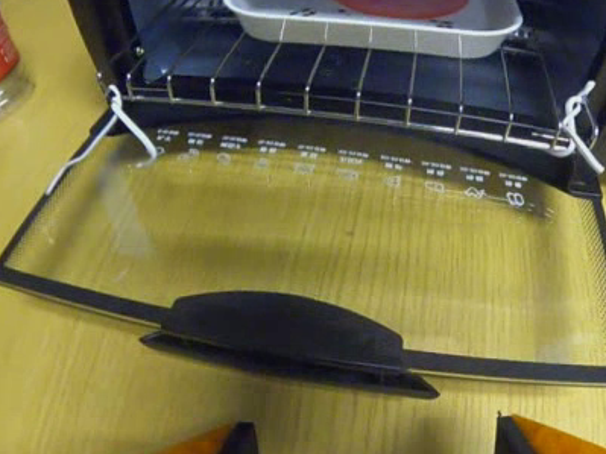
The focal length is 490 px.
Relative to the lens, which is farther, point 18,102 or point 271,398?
point 18,102

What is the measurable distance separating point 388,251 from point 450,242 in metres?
0.030

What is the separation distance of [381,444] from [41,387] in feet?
0.515

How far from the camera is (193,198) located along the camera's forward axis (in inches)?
9.68

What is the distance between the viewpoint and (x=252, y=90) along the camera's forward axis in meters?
0.237

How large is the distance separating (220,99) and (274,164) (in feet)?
0.159

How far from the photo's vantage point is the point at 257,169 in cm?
25.4

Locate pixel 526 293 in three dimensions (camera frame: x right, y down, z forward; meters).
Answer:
(0.100, 0.035, 0.203)

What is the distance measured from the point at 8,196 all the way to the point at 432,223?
9.81 inches

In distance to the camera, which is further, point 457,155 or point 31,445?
point 457,155

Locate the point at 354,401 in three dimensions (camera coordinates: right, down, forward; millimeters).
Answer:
(19, 82, 187)

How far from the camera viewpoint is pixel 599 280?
20.1 cm

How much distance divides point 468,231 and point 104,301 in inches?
6.79

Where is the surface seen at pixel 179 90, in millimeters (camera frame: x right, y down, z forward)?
(-67, -82, 245)

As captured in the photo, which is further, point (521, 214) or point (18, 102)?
point (18, 102)

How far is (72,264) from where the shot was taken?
228 millimetres

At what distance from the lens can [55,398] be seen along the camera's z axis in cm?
19.2

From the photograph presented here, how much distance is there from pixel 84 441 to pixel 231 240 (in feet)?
0.427

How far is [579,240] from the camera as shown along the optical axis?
0.703 feet

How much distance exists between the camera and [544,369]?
0.175 meters

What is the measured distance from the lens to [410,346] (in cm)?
19.3
